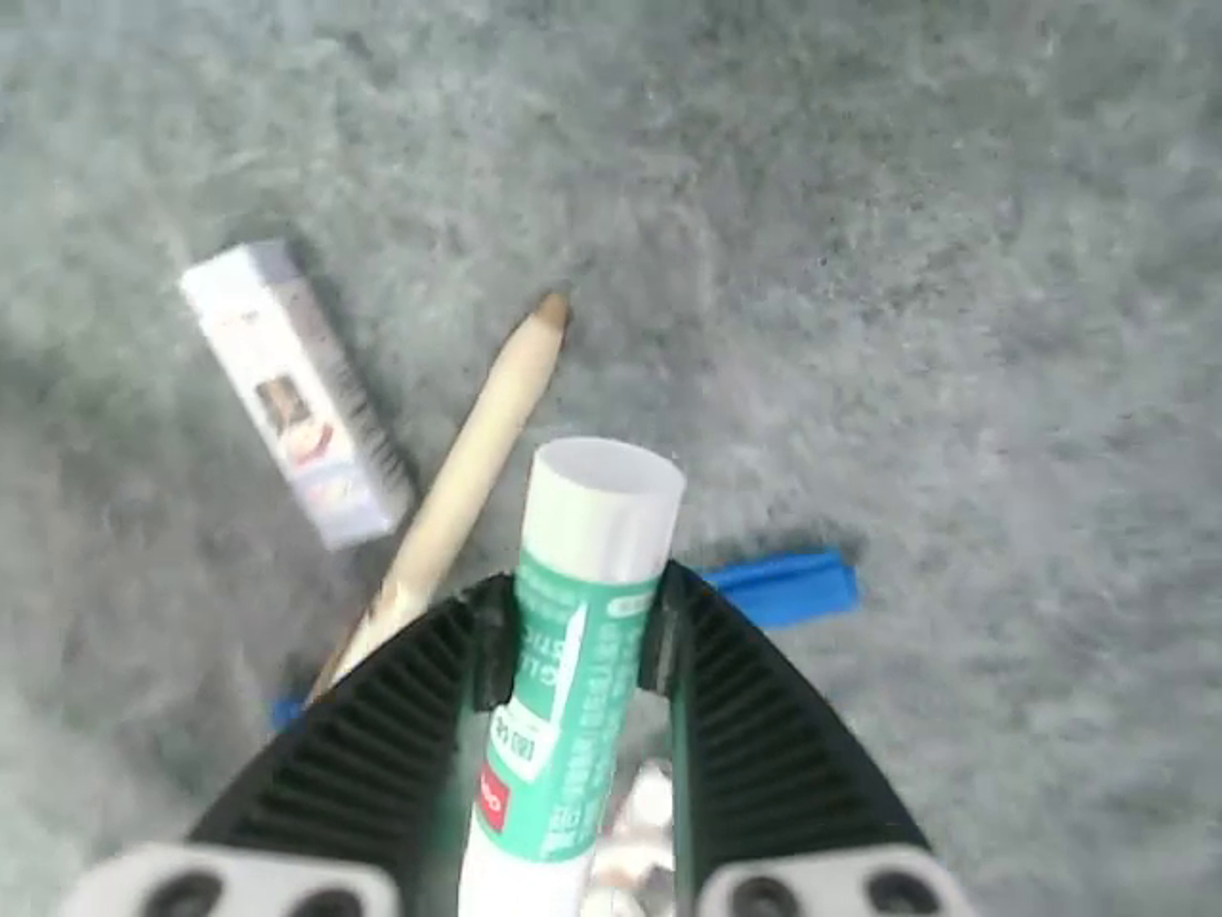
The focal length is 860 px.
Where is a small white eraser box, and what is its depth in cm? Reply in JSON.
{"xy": [296, 392], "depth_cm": 17.0}
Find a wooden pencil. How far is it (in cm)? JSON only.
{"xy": [468, 480], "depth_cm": 18.1}
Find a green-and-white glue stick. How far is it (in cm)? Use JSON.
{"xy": [575, 652], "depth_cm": 12.4}
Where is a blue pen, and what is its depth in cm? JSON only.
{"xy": [774, 591], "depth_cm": 18.2}
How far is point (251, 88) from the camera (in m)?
0.164
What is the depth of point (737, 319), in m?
0.171
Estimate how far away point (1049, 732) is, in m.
0.196
